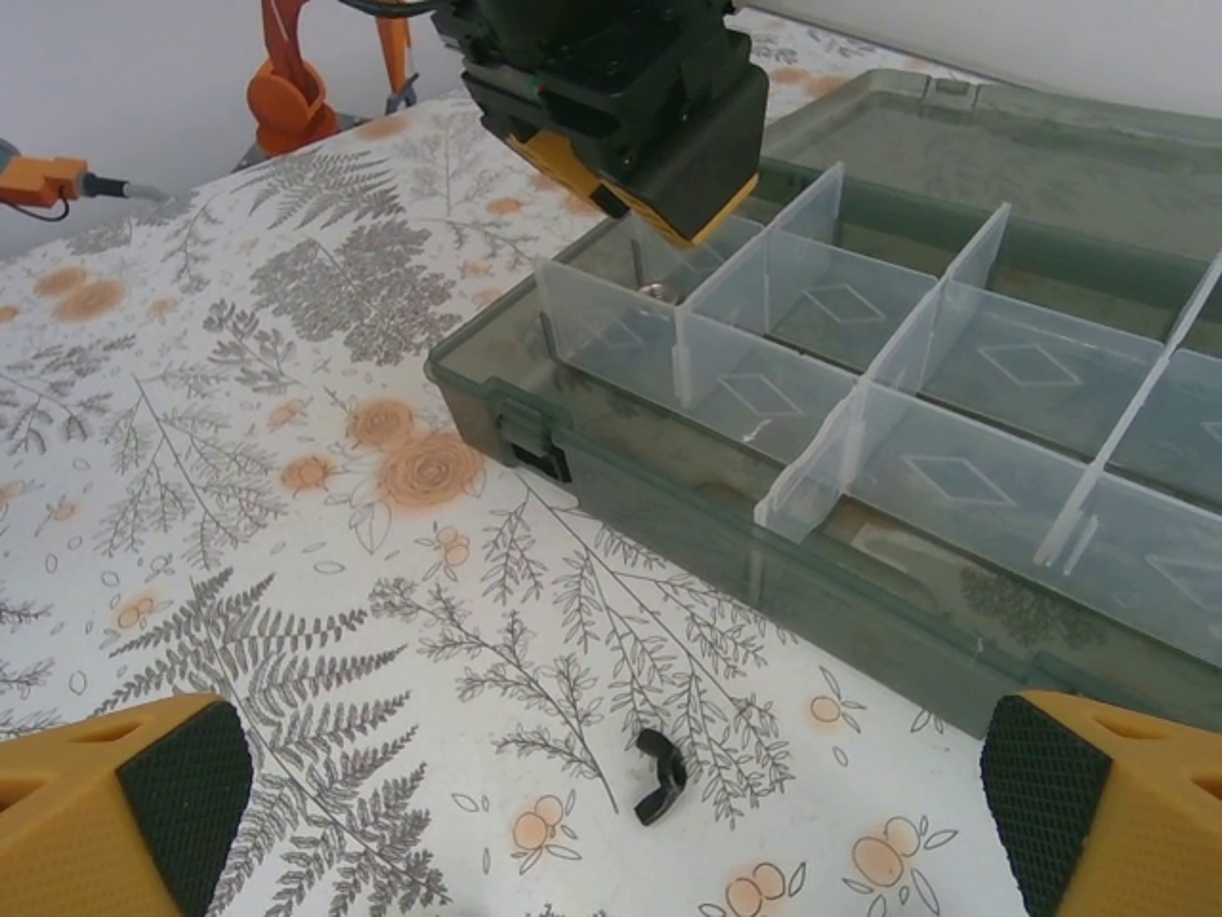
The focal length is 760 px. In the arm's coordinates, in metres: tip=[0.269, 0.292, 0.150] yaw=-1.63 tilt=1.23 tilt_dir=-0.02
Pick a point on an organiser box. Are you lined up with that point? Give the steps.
Organiser box: pixel (631, 478)
Where the gripper would land if lowered vertically: below the image
Offset right in the image ≈ -0.004 m
Offset up in the image ≈ 0.124 m
Image right, in the arm's axes = (cos(yaw), sin(yaw)) = (cos(-1.63), sin(-1.63)) = (-0.059, -0.998)
Image up, in the arm's axes = (-sin(yaw), cos(yaw)) = (0.998, -0.059)
Move = offset right × image right + offset up × image up = -0.004 × (-0.059, -0.998) + 0.124 × (0.998, -0.059) = (0.124, -0.003) m
New position = tip + move = (0.269, 0.292) + (0.124, -0.003) = (0.393, 0.289) m
Length of the move = √(0.124² + (-0.003)²) = 0.124 m
Lined up (within 0.02 m)? 0.124 ≥ 0.02, so no
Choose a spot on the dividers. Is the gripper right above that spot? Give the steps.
Dividers: pixel (841, 449)
Where the gripper would land if lowered vertically: below the image
Offset right in the image ≈ 0.066 m
Offset up in the image ≈ 0.137 m
Image right, in the arm's axes = (cos(yaw), sin(yaw)) = (cos(-1.63), sin(-1.63)) = (-0.059, -0.998)
Image up, in the arm's axes = (-sin(yaw), cos(yaw)) = (0.998, -0.059)
Move = offset right × image right + offset up × image up = 0.066 × (-0.059, -0.998) + 0.137 × (0.998, -0.059) = (0.133, -0.074) m
New position = tip + move = (0.269, 0.292) + (0.133, -0.074) = (0.402, 0.218) m
Length of the move = √(0.133² + (-0.074)²) = 0.152 m
Lined up (within 0.02 m)? 0.152 ≥ 0.02, so no
